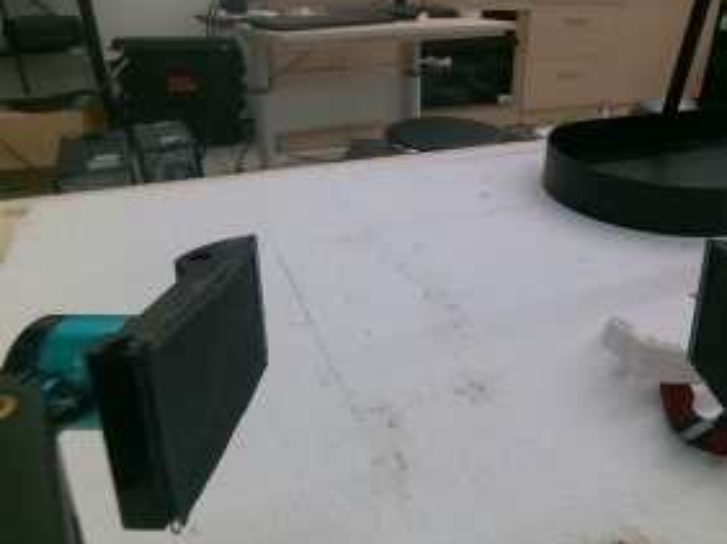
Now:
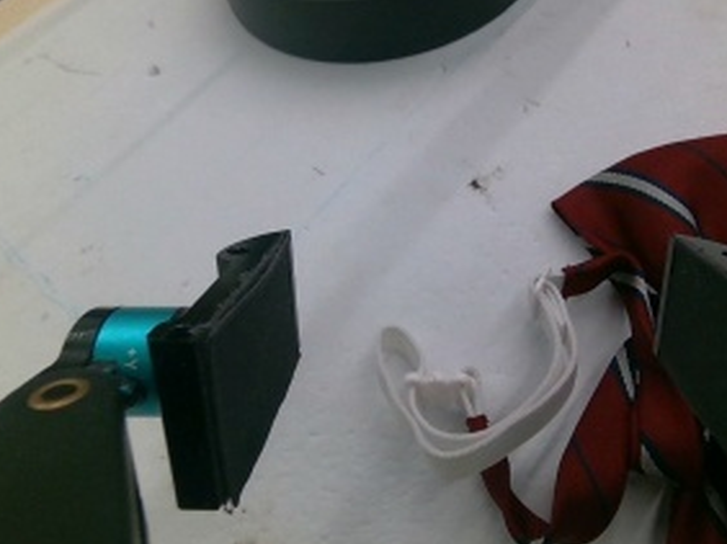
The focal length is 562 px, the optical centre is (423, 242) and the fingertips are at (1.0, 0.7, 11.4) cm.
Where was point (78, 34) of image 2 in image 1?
[443, 170]
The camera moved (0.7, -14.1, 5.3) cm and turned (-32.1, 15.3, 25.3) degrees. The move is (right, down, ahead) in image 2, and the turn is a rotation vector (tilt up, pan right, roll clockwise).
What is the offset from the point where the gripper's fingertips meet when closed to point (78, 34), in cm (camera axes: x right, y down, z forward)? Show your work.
In image 1: (443, 170)
Lens distortion: small
Corrected for the turn = (443, 170) rotated by (32.1, -15.3, -25.3) degrees = (145, -182)
Disparity in y = -182 - 34 = -216 px
Pixels from centre = -182 - 242 = -424 px
Depth = (focal length * move down - pixels from centre * move ahead) / disparity = (562 * (-14.1) - (-424) * 5.3) / (-216) = (-7924.2 - (-2247.2)) / (-216) = -5677 / (-216) = 26.3 cm
Right of the camera ~ -16.4 cm
Down from the camera ~ -9.8 cm
Offset = (right, down, depth) - fingertips = (-16.4, -9.8, 26.3) - (1.0, 0.7, 11.4) = (-17.4, -10.5, 14.9) cm
Between the fingers? no
